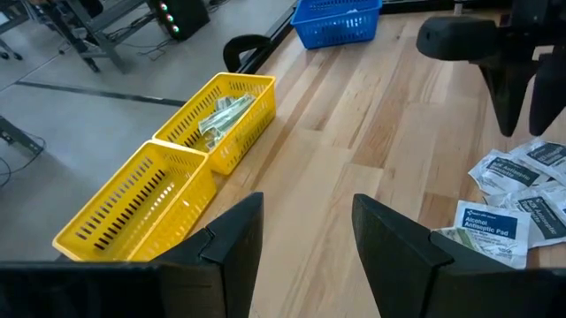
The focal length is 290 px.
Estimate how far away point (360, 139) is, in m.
0.357
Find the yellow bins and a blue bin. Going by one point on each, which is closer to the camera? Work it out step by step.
Yellow bins: pixel (190, 154), depth ≈ 33.4 cm
Blue bin: pixel (336, 20), depth ≈ 49.6 cm
Depths: 33.4 < 49.6
Answer: yellow bins
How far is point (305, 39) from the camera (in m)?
0.536
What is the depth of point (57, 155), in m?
2.293
